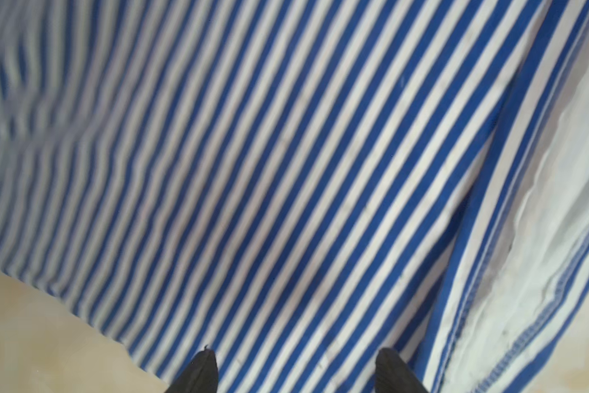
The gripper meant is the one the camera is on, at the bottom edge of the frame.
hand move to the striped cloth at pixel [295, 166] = right 4 millimetres, then up 47 millimetres, then forward 60 millimetres
